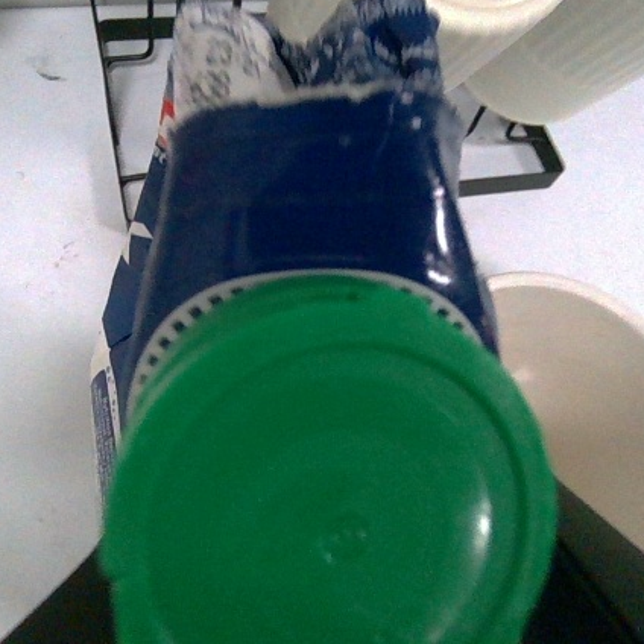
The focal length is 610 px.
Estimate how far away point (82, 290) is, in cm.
26.1
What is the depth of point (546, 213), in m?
0.317
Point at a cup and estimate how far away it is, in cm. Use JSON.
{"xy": [615, 400], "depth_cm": 20.7}
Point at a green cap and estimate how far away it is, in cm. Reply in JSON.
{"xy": [334, 477], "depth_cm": 5.9}
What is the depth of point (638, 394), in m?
0.200
